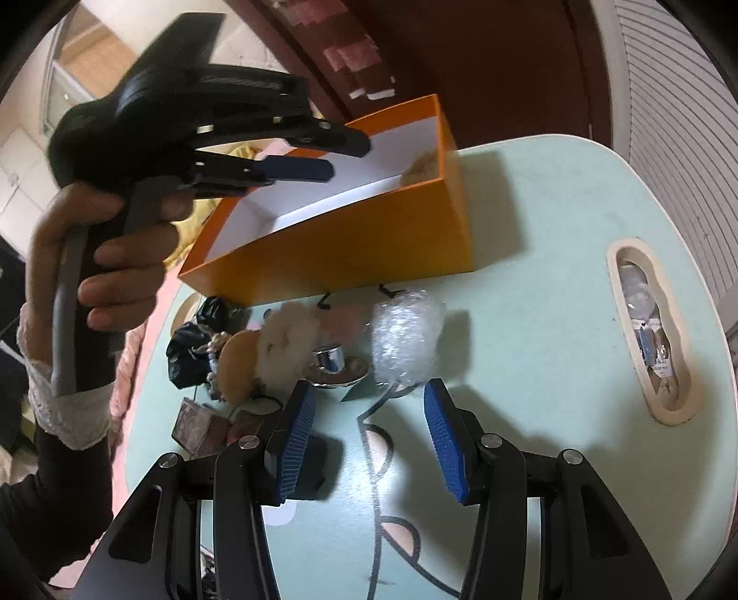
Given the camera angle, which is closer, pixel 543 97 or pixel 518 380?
pixel 518 380

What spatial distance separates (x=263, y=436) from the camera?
8.3 centimetres

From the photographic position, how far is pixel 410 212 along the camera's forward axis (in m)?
0.135

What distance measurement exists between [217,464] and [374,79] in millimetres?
748

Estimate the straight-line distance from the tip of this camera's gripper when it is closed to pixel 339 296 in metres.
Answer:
0.095

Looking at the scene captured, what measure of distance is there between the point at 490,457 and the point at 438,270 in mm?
126

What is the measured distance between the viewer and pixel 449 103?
0.596 meters

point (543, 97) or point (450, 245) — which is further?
point (543, 97)

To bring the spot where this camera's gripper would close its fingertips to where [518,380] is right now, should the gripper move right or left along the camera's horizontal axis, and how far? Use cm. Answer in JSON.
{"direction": "right", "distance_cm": 7.6}

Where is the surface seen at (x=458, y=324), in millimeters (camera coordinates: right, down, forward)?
(53, 7, 160)

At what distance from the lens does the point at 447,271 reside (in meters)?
0.174

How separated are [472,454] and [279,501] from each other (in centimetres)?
5.6

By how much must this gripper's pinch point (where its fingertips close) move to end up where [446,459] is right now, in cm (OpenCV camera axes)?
(2.5, 1.2, -4.6)

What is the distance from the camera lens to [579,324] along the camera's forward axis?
4.69 inches

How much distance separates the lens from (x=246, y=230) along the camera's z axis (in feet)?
0.990

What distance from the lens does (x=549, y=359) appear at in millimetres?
122

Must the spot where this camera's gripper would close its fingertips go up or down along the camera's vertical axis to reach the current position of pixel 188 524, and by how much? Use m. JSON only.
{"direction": "down", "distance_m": 0.022}

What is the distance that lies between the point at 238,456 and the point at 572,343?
152mm

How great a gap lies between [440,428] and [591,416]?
81mm

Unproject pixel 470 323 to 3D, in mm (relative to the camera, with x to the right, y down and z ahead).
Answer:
(59, 7, 156)

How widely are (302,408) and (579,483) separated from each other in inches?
3.79

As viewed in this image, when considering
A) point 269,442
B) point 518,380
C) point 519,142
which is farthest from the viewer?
point 519,142

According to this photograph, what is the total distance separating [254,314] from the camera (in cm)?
25.3

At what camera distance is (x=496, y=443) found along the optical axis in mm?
73

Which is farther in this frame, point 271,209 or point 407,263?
point 271,209

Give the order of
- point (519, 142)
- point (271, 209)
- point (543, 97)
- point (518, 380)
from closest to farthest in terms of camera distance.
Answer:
point (518, 380) → point (519, 142) → point (271, 209) → point (543, 97)

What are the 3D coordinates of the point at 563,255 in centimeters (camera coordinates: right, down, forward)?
(11.7, -3.4, 13.7)
